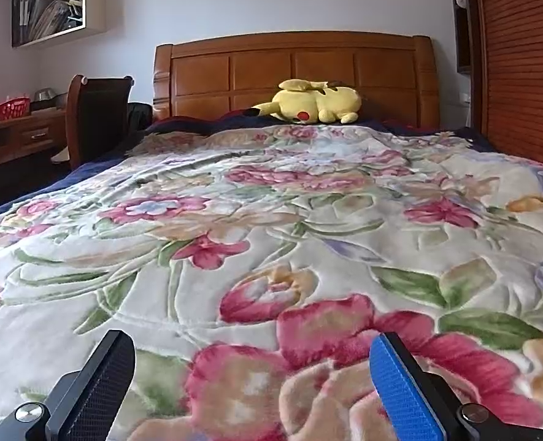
3D distance between point column 395, row 88 and point column 512, row 70: 0.94 metres.
excess range of point column 396, row 83 relative to point column 512, row 70: 0.90 metres.
distance from camera to point column 395, row 88: 1.70 metres.
